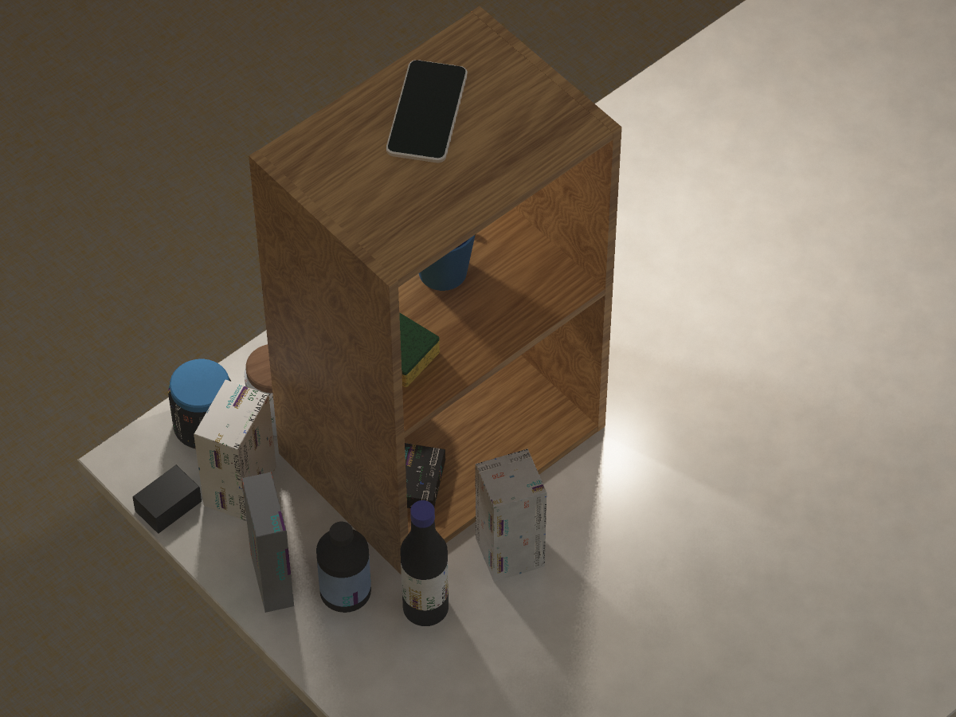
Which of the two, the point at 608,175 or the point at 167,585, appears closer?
the point at 608,175

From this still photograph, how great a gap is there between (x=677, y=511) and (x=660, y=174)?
0.579m

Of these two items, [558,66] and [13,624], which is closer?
[13,624]

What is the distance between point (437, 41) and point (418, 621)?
0.765m

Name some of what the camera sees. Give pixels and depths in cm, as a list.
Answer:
- box [268,542]: 378.5 cm

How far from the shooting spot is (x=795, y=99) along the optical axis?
14.535ft

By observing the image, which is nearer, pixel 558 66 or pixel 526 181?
pixel 526 181

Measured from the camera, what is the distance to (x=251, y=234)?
5.129m

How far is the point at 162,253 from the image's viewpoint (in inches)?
201.02

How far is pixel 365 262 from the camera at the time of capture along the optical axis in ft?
11.352

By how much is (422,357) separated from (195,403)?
0.409 meters

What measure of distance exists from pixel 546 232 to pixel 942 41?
0.930 m

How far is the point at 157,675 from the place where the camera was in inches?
182.11

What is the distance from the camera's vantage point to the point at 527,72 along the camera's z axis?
3.629 metres

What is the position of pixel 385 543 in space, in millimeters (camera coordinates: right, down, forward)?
(-122, 243, 3932)

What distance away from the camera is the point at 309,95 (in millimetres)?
5312

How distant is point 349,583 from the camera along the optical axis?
386.2 centimetres

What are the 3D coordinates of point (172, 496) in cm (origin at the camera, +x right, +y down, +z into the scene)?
(-40.5, 18.3, 398.1)
